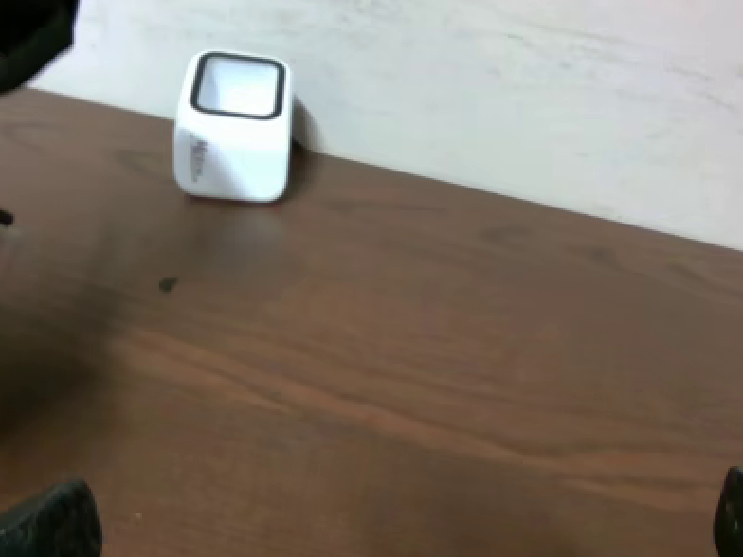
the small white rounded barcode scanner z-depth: 49.3 centimetres
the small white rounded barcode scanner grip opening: 8.4 centimetres
